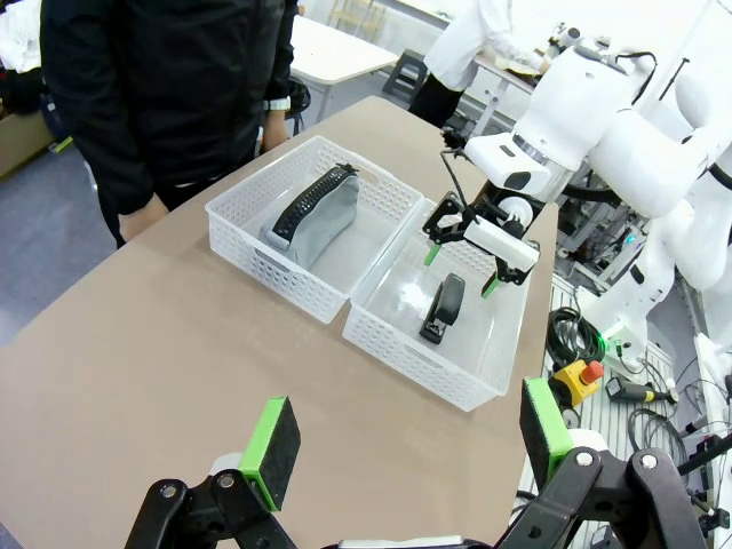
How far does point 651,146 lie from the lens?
0.36 meters

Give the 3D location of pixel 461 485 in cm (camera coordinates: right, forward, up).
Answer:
(11.1, 43.8, -23.9)

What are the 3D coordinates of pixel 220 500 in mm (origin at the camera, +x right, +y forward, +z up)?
(-36, 88, -54)

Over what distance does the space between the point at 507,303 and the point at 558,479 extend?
1.912 feet

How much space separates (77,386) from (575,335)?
96.2 centimetres

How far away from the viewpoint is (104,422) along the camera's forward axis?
34.2 cm

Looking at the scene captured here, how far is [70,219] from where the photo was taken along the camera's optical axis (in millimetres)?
1499

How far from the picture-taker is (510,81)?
76.83 inches

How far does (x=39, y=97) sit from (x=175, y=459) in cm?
205.5

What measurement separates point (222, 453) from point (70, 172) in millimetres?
1992

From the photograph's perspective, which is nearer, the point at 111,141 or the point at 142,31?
the point at 142,31

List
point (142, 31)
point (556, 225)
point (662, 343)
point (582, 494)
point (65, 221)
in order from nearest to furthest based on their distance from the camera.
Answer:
point (582, 494), point (142, 31), point (556, 225), point (65, 221), point (662, 343)

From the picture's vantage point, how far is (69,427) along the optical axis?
321 mm

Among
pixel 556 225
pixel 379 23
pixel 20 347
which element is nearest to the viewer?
pixel 20 347

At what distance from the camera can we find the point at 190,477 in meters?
0.34

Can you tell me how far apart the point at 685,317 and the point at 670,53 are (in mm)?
2377

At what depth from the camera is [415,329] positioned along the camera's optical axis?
0.57 metres

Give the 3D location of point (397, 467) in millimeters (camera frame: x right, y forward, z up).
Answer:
(34, 429, -207)

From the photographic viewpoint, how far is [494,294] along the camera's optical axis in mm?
685

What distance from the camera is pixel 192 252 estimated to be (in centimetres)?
52.1

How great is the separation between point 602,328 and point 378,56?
3.977 feet
